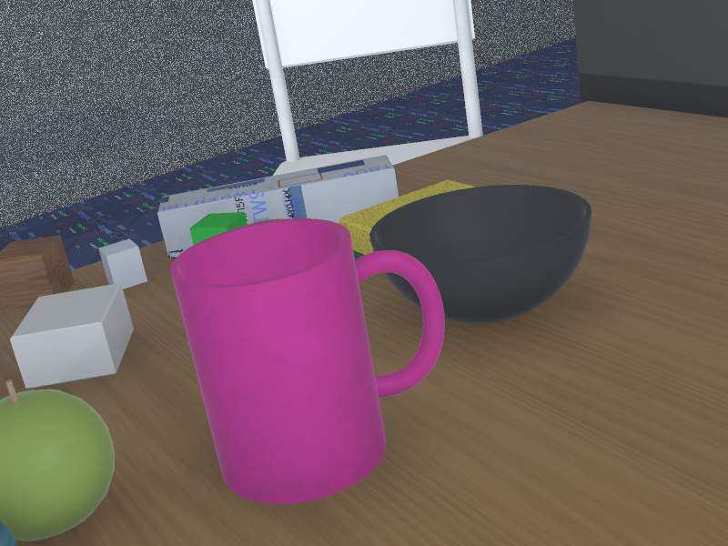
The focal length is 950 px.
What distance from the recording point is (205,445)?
459 mm

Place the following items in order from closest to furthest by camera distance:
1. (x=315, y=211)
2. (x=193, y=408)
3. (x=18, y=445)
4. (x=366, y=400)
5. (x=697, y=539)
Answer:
(x=697, y=539) < (x=18, y=445) < (x=366, y=400) < (x=193, y=408) < (x=315, y=211)

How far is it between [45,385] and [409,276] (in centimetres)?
25.3

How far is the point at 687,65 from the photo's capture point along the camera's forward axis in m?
0.860

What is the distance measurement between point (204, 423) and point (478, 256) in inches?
8.28

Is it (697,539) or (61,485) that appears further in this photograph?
(61,485)

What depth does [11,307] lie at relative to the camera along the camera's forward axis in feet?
2.223

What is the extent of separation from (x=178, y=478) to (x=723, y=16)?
24.74 inches

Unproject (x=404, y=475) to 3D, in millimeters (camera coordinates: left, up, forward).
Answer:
(-18, -87, 409)

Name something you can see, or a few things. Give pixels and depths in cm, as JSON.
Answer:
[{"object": "box", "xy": [281, 197], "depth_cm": 71.8}, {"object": "block", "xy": [123, 264], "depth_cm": 67.5}, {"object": "bowl", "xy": [486, 236], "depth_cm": 59.7}, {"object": "cube", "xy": [33, 271], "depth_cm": 66.6}]

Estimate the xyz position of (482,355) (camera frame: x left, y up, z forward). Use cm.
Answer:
(-6.3, -4.3, 49.9)

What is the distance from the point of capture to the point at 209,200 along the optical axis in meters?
0.717

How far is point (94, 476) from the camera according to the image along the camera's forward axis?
0.393 meters

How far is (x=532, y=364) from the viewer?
482mm

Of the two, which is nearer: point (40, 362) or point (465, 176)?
point (40, 362)

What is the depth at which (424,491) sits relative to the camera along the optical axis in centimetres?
39.5

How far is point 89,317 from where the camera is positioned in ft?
1.793

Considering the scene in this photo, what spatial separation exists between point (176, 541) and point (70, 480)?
0.165 feet
